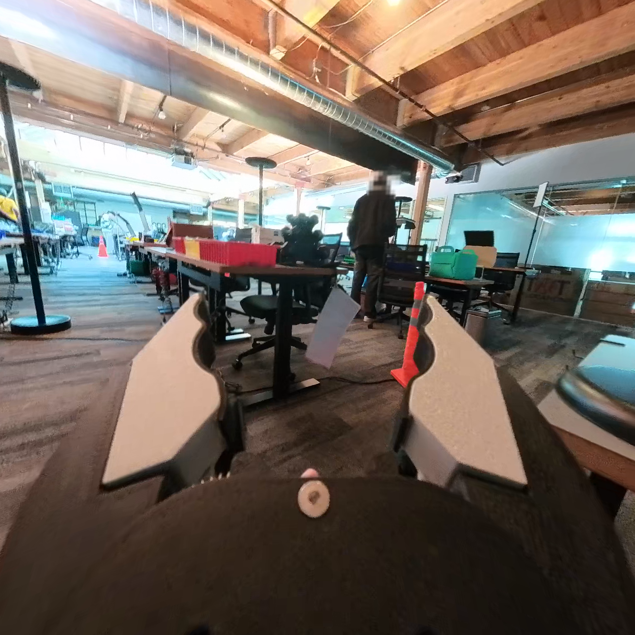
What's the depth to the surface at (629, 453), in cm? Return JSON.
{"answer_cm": 27.0}
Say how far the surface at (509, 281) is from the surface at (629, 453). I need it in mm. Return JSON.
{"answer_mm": 4897}
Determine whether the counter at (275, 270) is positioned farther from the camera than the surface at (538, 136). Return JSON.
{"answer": false}
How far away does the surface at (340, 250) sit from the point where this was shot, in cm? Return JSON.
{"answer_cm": 475.8}
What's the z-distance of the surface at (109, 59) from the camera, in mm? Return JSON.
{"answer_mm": 2585}
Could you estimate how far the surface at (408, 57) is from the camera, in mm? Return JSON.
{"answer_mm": 3137}
